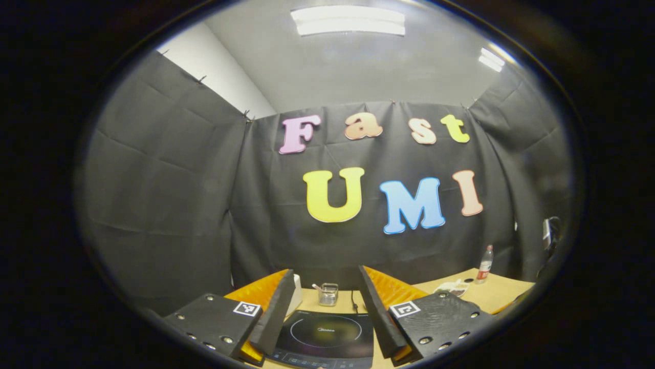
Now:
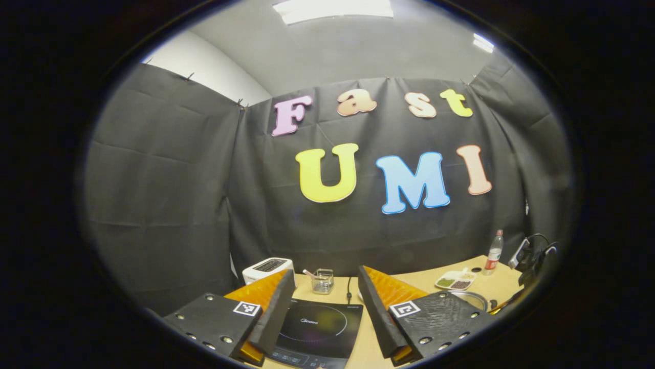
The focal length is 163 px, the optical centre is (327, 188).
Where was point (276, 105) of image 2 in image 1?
[284, 122]
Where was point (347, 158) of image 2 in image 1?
[354, 181]
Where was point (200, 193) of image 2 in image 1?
[204, 205]
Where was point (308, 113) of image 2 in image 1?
[316, 133]
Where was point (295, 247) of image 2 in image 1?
[299, 263]
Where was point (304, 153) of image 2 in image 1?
[311, 174]
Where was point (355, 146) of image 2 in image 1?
[361, 171]
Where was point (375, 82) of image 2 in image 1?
[381, 106]
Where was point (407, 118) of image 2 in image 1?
[409, 144]
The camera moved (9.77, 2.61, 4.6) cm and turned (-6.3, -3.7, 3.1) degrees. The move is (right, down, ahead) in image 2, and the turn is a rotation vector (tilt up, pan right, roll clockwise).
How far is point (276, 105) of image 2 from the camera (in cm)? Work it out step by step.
Match in image 1: (284, 122)
Lens distortion: too large to triangulate
Estimated depth ≈ 111.7 cm
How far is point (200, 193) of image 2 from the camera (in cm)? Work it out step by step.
Match in image 1: (204, 205)
Lens distortion: too large to triangulate
Estimated depth ≈ 78.2 cm
